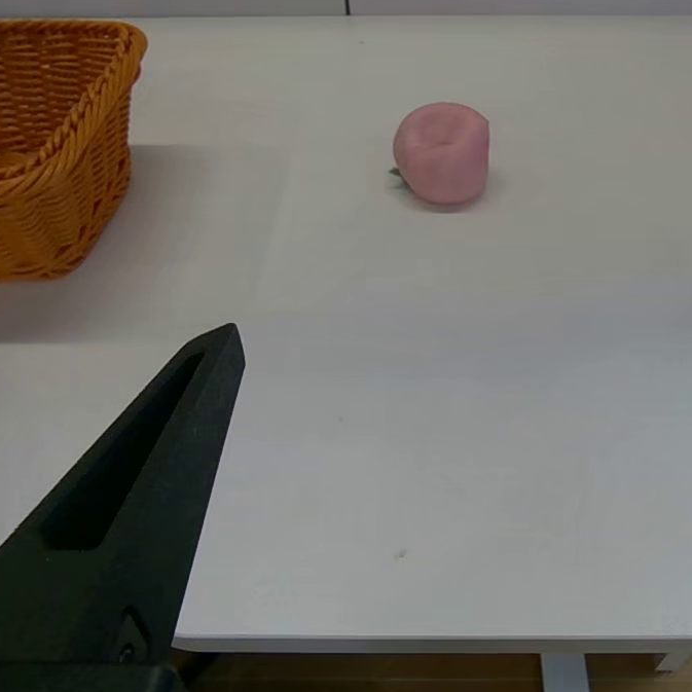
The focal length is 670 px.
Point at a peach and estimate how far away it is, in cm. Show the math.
Position in the image: (443, 138)
Endpoints: (441, 103), (441, 204)
Size in pixels = 204 - 103 = 101 px
Actual size: about 6.6 cm
Distance from the camera = focal length * actual size / size in pixels = 670 * 6.6 / 101 = 43.8 cm
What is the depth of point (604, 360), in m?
0.34
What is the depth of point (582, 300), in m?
0.37
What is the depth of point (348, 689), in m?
0.81
